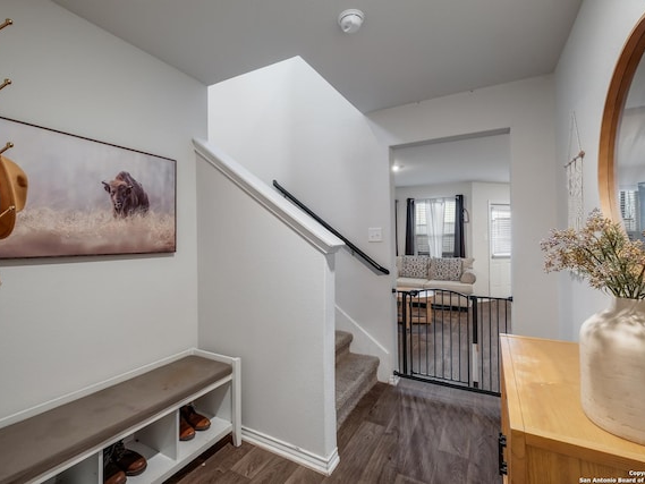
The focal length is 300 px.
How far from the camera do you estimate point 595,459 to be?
0.64 metres

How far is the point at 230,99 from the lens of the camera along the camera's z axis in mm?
3467

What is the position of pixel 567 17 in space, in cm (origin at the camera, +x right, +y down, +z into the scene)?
(124, -114, 159)

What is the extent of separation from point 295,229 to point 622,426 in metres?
1.37

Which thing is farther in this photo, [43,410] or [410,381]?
[410,381]

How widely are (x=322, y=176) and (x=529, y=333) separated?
2098 millimetres

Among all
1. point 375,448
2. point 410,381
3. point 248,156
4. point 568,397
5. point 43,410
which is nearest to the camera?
point 568,397

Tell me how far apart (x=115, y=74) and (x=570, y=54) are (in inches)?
98.6

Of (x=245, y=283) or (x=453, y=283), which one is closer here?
(x=245, y=283)

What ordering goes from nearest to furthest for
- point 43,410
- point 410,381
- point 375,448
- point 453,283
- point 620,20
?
point 620,20 → point 43,410 → point 375,448 → point 410,381 → point 453,283

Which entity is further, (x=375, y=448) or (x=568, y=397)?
(x=375, y=448)

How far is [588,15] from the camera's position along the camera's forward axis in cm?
138

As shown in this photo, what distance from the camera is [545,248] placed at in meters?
0.81

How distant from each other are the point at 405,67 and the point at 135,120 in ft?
5.70

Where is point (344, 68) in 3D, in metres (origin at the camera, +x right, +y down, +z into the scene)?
(0.14, -1.17, 2.05)

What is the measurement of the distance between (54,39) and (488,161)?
5.12 m

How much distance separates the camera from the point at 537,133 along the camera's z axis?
7.22 feet

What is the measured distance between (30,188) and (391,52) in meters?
2.01

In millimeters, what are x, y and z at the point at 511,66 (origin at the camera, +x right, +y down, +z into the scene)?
(1242, -1156, 2045)

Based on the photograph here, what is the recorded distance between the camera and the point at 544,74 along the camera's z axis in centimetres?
215

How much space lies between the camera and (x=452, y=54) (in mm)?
1910

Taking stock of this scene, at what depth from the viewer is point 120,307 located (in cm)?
167

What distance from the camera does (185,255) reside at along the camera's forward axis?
2.06 metres
